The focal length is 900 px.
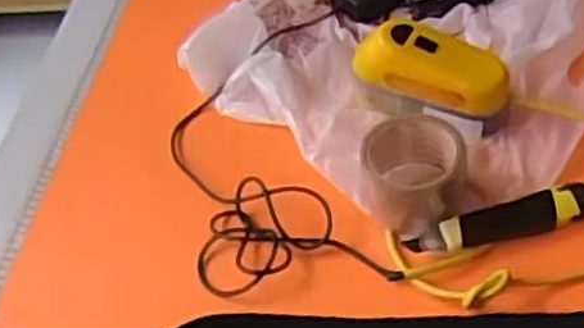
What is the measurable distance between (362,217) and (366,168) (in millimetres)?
56

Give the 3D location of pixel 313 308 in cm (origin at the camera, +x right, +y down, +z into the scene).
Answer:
(1.9, 12.0, 74.6)

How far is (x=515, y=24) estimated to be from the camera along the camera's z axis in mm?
937

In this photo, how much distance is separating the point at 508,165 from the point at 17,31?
1.824 m

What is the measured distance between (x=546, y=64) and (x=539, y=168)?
132 mm

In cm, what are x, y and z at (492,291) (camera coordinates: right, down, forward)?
(16.5, 10.5, 72.1)

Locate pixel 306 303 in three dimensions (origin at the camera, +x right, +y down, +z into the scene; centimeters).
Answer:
(1.3, 11.6, 75.1)

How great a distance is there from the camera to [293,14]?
3.273ft

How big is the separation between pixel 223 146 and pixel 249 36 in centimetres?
13.9

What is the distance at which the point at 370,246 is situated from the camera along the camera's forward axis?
80.4cm

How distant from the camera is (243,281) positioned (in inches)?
30.31

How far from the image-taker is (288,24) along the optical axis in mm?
988

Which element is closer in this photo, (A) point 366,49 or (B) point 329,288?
(B) point 329,288

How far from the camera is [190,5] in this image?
147.3cm

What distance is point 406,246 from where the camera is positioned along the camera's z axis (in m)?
0.762

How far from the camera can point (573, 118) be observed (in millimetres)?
824

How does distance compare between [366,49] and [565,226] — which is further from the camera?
[366,49]

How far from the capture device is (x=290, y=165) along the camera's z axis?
0.835 m

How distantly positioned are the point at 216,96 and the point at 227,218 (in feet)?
0.533

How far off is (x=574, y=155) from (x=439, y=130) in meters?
0.133
